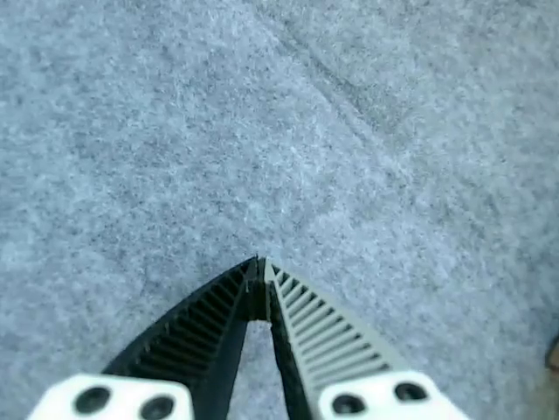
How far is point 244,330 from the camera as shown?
0.11 m

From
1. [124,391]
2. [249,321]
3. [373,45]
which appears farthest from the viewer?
[373,45]

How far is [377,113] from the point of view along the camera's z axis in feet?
0.46

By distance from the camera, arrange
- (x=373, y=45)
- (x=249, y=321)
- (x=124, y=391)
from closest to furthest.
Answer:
(x=124, y=391), (x=249, y=321), (x=373, y=45)

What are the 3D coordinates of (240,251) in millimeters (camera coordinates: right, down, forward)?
(-13, 14, 130)

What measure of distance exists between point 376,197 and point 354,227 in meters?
0.01

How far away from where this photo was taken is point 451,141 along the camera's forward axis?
5.67 inches

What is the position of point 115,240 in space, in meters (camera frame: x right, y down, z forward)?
(-0.052, 0.010, 0.125)

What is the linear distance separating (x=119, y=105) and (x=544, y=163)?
0.15 m

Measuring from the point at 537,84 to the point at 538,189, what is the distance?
0.133 ft

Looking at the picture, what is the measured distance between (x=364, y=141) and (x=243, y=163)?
4.4 centimetres

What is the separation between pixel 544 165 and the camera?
0.490 feet

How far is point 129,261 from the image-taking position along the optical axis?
12.5cm

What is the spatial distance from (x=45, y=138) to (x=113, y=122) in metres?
0.02

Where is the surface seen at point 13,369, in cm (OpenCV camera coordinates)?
(-8.1, 4.8, 11.9)

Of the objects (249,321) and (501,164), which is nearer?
(249,321)

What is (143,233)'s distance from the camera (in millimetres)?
126

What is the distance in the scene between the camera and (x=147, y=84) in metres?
0.13

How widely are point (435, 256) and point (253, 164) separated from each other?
7.2 centimetres

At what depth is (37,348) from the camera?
120 mm

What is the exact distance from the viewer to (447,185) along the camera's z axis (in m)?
0.14

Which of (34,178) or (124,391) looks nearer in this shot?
(124,391)

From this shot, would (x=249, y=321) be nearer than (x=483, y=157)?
Yes
